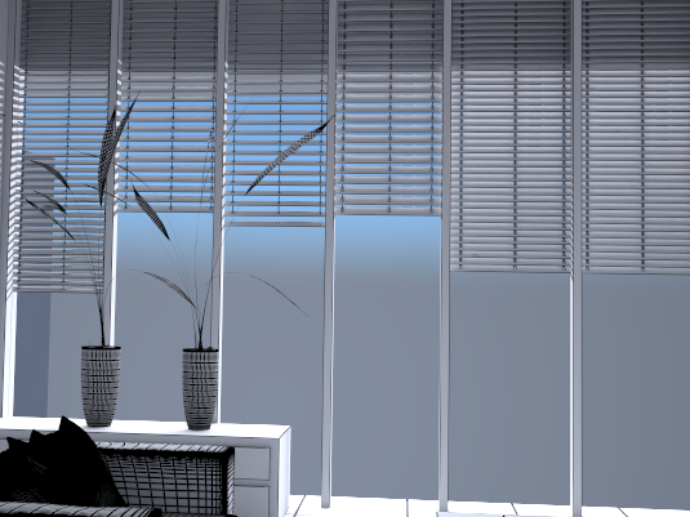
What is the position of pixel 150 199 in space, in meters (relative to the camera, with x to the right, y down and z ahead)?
(-1.16, -0.35, 6.68)

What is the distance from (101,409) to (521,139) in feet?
9.26

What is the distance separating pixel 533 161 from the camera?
6.59m

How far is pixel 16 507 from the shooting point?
10.7ft

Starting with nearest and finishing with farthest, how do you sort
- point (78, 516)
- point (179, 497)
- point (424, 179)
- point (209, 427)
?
point (78, 516) < point (179, 497) < point (209, 427) < point (424, 179)

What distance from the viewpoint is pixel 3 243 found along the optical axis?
6.60m

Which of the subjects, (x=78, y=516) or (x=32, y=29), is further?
(x=32, y=29)

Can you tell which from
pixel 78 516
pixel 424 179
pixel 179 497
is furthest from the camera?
pixel 424 179

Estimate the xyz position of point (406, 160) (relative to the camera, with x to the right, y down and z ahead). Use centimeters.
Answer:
(36, -57, 661)

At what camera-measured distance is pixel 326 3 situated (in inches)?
262

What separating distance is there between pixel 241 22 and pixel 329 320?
1.84 metres

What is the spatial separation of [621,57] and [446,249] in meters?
1.50

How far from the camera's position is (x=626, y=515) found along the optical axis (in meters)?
6.49

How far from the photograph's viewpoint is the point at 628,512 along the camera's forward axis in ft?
21.6

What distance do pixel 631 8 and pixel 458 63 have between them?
1.10 metres

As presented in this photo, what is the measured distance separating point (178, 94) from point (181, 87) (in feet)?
3.54

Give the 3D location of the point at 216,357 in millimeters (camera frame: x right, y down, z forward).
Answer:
(-703, 538, 6167)

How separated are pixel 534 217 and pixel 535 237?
12 centimetres

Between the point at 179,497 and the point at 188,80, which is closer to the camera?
the point at 179,497

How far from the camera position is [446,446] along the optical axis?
6418 millimetres

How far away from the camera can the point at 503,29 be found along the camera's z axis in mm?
6591

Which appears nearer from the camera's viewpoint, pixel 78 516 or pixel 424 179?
pixel 78 516

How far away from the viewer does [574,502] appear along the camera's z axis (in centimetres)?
637
